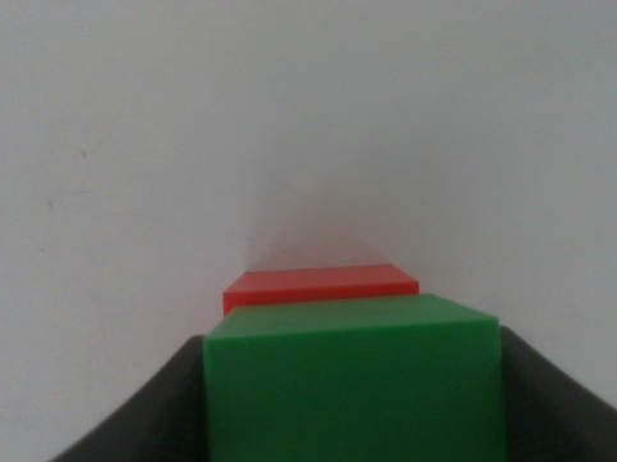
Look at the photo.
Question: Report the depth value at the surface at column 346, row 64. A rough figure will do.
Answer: roughly 20 centimetres

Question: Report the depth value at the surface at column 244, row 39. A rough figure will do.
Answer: roughly 20 centimetres

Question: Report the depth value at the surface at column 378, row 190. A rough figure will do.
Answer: roughly 20 centimetres

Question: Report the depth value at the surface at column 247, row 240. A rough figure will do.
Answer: roughly 20 centimetres

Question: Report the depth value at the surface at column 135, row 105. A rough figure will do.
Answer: roughly 19 centimetres

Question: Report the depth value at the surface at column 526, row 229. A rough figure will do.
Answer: roughly 20 centimetres

